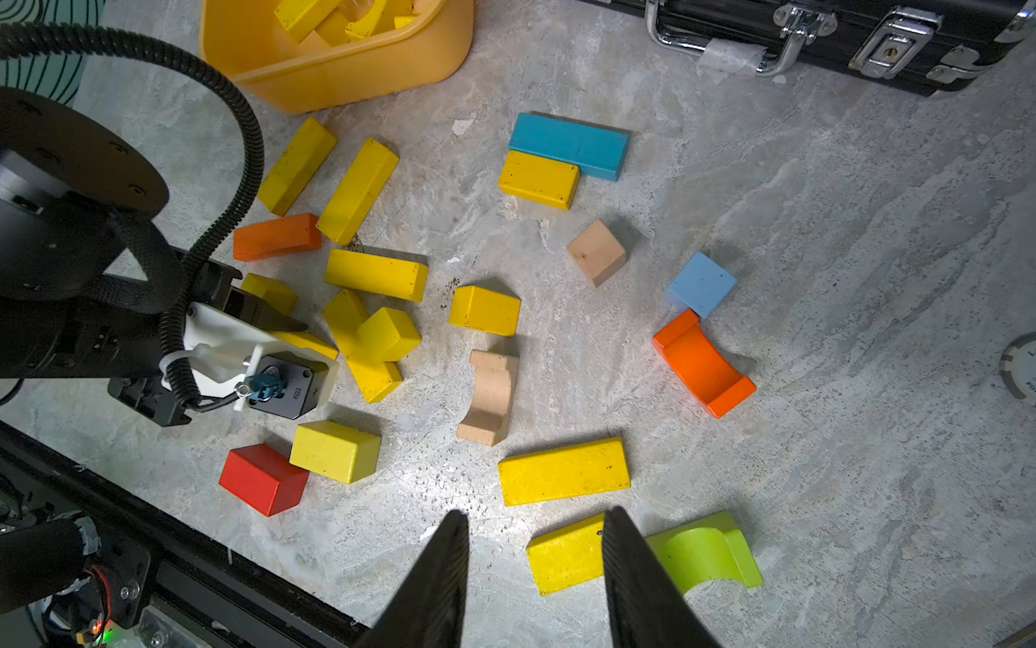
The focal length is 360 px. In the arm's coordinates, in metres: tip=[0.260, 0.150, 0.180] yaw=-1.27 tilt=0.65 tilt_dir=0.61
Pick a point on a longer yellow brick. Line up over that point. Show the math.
Longer yellow brick: pixel (584, 468)
Where the gripper would land: (581, 432)
Gap right in the image ~ 0.003 m
Gap up in the image ~ -0.022 m
Image right, in the arm's axes = (cos(yaw), sin(yaw)) = (cos(-1.27), sin(-1.27)) = (0.296, -0.955)
Image up, in the arm's axes = (-sin(yaw), cos(yaw)) = (0.955, 0.296)
Move = gap right * image right + gap up * image up = 0.003 * (0.296, -0.955) + (-0.022) * (0.955, 0.296) = (-0.020, -0.009) m
Goal = tip + move = (0.260, 0.150) + (-0.020, -0.009) = (0.240, 0.141) m
Distance to move = sqrt((-0.020)**2 + (-0.009)**2) = 0.022 m
Lined up already (within 0.02 m)? 0.022 >= 0.02, so no
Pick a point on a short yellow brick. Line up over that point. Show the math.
Short yellow brick: pixel (336, 451)
Where the gripper would land: (581, 432)
Gap right in the image ~ -0.185 m
Gap up in the image ~ -0.016 m
Image right, in the arm's axes = (cos(yaw), sin(yaw)) = (cos(-1.27), sin(-1.27)) = (0.296, -0.955)
Image up, in the arm's axes = (-sin(yaw), cos(yaw)) = (0.955, 0.296)
Move = gap right * image right + gap up * image up = -0.185 * (0.296, -0.955) + (-0.016) * (0.955, 0.296) = (-0.070, 0.172) m
Goal = tip + move = (0.260, 0.150) + (-0.070, 0.172) = (0.190, 0.322) m
Distance to move = sqrt((-0.070)**2 + 0.172**2) = 0.186 m
Lined up already (within 0.02 m)? 0.186 >= 0.02, so no
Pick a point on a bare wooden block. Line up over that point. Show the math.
Bare wooden block: pixel (483, 426)
Where the gripper would land: (581, 432)
Gap right in the image ~ -0.068 m
Gap up in the image ~ 0.004 m
Image right, in the arm's axes = (cos(yaw), sin(yaw)) = (cos(-1.27), sin(-1.27)) = (0.296, -0.955)
Image up, in the arm's axes = (-sin(yaw), cos(yaw)) = (0.955, 0.296)
Move = gap right * image right + gap up * image up = -0.068 * (0.296, -0.955) + 0.004 * (0.955, 0.296) = (-0.016, 0.066) m
Goal = tip + move = (0.260, 0.150) + (-0.016, 0.066) = (0.244, 0.216) m
Distance to move = sqrt((-0.016)**2 + 0.066**2) = 0.068 m
Lined up already (within 0.02 m)? 0.068 >= 0.02, so no
